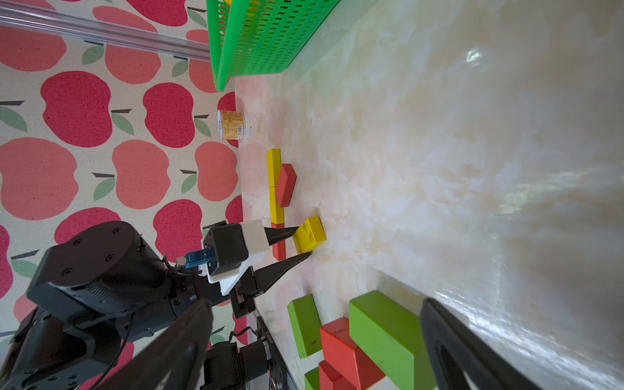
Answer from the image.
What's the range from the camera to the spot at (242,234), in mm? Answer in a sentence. The spot at (242,234) sits 215 mm from the camera.
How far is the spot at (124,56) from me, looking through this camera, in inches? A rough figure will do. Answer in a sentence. The estimated depth of the spot at (124,56) from the camera is 26 in.
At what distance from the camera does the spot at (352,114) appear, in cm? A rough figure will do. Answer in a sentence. The spot at (352,114) is at a depth of 20 cm.
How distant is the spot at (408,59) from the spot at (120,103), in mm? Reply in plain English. Straight-line distance, the spot at (120,103) to the spot at (408,59): 820 mm.
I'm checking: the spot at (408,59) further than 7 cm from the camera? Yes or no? Yes.
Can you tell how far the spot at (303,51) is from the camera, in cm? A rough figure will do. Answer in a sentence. The spot at (303,51) is at a depth of 28 cm.
